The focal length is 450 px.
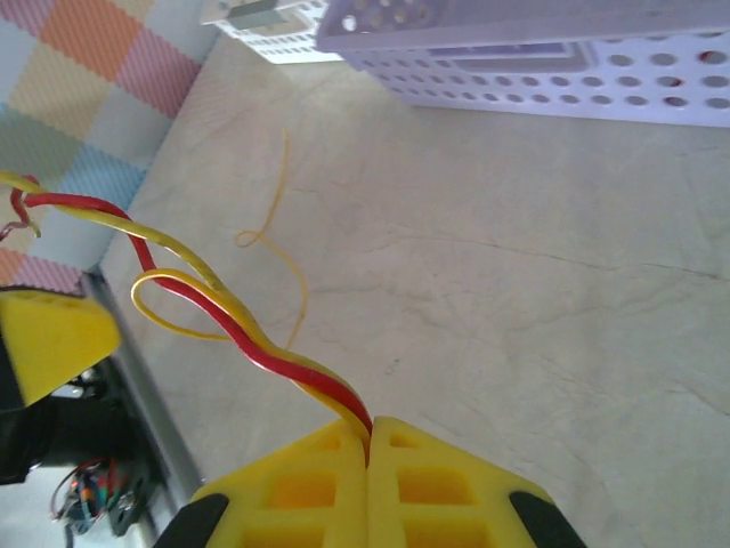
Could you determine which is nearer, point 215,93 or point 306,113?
point 306,113

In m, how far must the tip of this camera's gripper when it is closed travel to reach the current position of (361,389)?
0.18

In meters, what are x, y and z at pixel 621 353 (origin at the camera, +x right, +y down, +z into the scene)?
(0.111, 0.033, 0.190)

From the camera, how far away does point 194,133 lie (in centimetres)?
55.3

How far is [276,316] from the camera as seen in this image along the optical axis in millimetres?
344

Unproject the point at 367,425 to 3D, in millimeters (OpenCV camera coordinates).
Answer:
(2, 28, 84)

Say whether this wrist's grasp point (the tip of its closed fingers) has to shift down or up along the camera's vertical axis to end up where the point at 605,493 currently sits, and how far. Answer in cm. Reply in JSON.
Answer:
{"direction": "down", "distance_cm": 5.3}

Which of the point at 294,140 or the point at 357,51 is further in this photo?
the point at 294,140

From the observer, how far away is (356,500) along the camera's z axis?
62mm

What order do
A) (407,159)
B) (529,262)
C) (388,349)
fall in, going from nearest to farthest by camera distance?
(529,262), (388,349), (407,159)

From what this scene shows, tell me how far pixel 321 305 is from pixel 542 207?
0.16 meters

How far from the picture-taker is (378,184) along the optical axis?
316 mm

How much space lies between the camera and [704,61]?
0.504 feet

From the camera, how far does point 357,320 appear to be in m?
0.29

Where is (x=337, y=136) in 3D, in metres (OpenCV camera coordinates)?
(-0.018, -0.113, 0.363)

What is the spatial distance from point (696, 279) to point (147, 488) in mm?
412

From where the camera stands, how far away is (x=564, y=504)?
0.612ft

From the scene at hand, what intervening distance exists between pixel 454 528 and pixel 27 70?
2.266ft

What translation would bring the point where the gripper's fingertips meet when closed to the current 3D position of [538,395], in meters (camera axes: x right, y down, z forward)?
(0.081, 0.020, 0.113)

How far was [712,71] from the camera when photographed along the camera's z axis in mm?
156

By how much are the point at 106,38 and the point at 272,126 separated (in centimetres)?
31.8

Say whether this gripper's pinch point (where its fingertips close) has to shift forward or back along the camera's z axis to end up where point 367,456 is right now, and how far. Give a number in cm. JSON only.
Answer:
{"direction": "back", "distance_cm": 1.8}

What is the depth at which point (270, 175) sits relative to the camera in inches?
16.14

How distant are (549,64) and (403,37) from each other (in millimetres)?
70

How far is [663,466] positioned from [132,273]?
54.8cm

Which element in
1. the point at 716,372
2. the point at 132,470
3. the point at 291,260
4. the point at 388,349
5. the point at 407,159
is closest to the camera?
the point at 716,372

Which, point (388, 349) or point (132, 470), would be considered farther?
point (132, 470)
